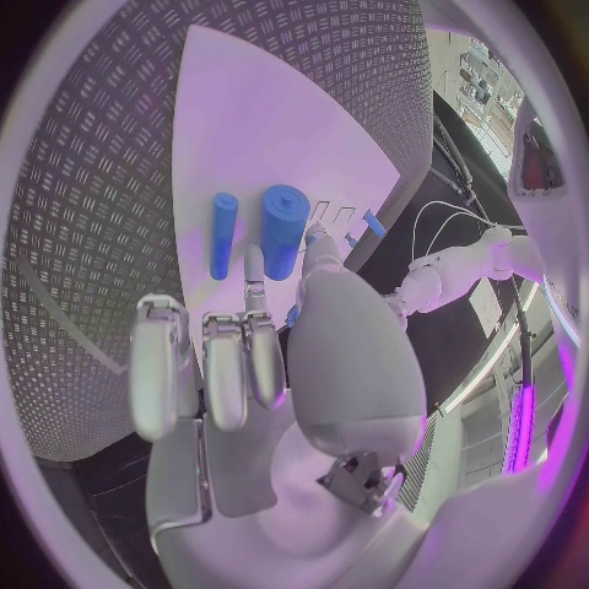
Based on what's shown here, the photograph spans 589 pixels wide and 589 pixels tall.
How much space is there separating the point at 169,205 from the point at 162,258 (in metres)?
0.032

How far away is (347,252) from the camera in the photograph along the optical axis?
1.167 ft

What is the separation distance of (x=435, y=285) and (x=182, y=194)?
0.475 metres

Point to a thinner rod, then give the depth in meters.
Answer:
(222, 234), 0.091 meters

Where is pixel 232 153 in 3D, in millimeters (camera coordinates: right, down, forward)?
(-31, -62, 76)

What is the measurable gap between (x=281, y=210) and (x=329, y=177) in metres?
0.074

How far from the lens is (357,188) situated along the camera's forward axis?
192mm

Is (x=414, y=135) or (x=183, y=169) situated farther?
(x=414, y=135)

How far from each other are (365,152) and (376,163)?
0.153ft

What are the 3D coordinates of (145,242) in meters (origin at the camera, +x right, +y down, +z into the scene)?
(-0.085, -0.024, 0.075)

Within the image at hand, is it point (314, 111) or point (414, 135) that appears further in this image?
point (414, 135)

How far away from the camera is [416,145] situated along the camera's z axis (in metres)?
0.221

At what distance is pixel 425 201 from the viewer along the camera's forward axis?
1.751ft

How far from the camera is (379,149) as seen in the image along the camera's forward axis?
0.164 metres

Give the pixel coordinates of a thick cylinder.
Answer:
(284, 228)

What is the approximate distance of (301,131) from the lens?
3.61 inches

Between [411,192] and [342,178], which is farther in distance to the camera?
[411,192]

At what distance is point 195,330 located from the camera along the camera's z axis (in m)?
0.166

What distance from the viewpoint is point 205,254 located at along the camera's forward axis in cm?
11.1
